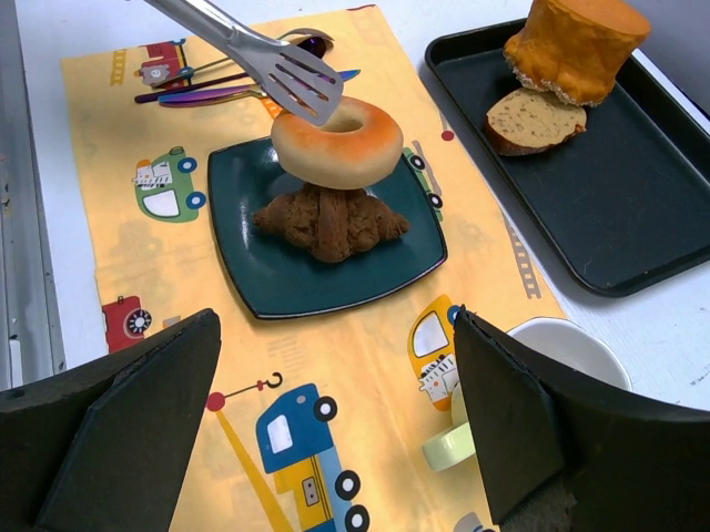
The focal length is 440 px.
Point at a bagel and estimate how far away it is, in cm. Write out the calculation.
Pixel: (348, 154)
Opposite edges: (278, 159), (400, 131)
Apparent size = sqrt((400 - 278)^2 + (159 - 131)^2) = 125 px
True size ≈ 9.2 cm
Depth = focal length * true size / apparent size = 440 * 9.2 / 125 = 32.4 cm
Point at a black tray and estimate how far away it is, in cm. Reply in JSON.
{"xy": [617, 196], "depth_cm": 43.5}
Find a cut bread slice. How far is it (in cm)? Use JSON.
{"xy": [528, 122], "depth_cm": 44.0}
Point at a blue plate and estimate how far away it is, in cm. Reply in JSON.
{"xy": [282, 283], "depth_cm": 34.8}
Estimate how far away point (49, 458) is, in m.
0.064
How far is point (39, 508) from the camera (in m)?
0.066
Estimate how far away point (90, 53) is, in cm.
46.8
